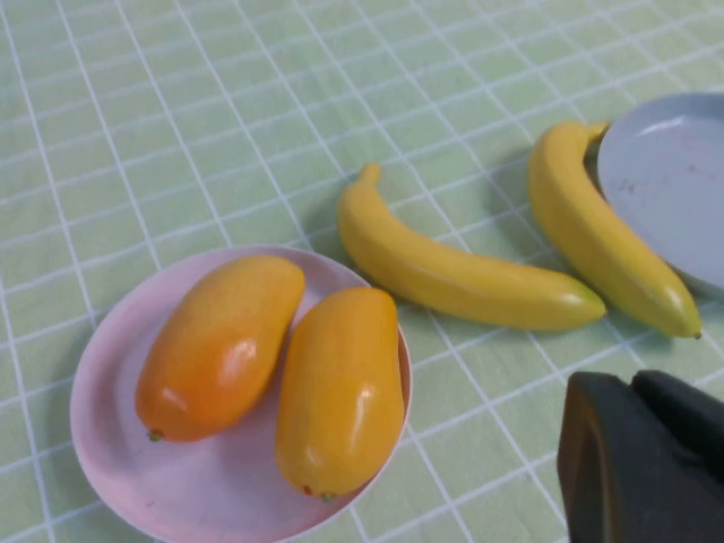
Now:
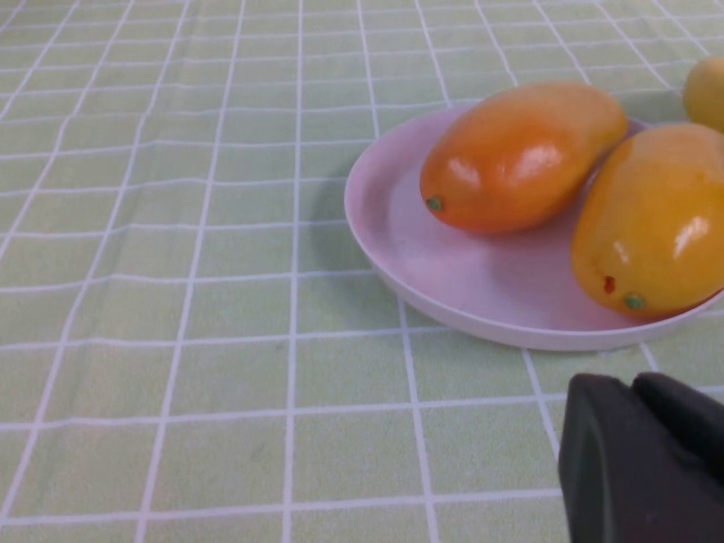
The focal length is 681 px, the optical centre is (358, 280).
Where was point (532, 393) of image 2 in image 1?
out of view
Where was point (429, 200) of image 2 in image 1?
[148, 434]
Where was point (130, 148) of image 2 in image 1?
out of view
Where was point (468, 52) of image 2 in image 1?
[157, 160]
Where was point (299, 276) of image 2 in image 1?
[53, 523]
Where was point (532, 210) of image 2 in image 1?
[240, 413]
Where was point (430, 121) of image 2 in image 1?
[135, 296]
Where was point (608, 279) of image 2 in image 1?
[305, 487]
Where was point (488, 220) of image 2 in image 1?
[205, 433]
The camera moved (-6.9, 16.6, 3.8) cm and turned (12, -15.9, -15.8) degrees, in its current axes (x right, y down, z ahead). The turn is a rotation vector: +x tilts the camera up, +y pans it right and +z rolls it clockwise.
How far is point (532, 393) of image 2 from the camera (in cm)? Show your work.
In image 1: out of view, so can't triangulate
Estimated depth ≈ 26.4 cm
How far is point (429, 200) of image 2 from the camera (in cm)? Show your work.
In image 1: (148, 434)
Lens distortion: small
Corrected for the turn = (148, 434) rotated by (-12, 15.9, 15.8) degrees = (281, 540)
Parallax in y = 540 − 200 = 340 px
Pixels from centre = 540 − 280 = 260 px
Depth = (focal length × move down − pixels from centre × move ahead) ÷ parallax = (681 × 16.6 − 260 × 3.8) ÷ 340 = (11304.6 − 988) ÷ 340 = 10316.6 ÷ 340 = 30.3 cm
